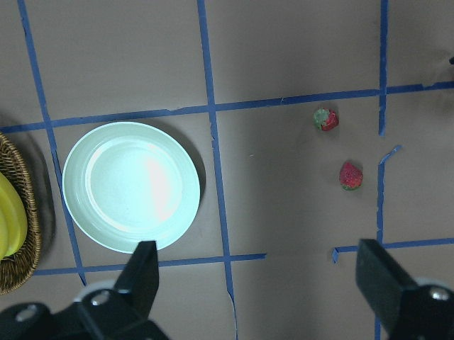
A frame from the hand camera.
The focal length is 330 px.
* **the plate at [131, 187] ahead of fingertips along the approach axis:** 32.4 cm
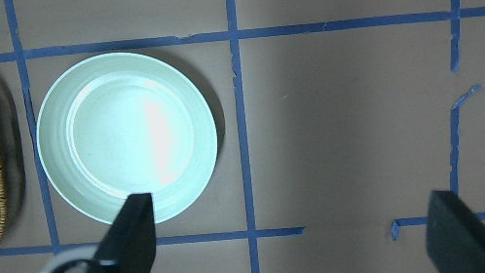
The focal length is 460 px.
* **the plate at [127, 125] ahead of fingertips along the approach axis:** 34.1 cm
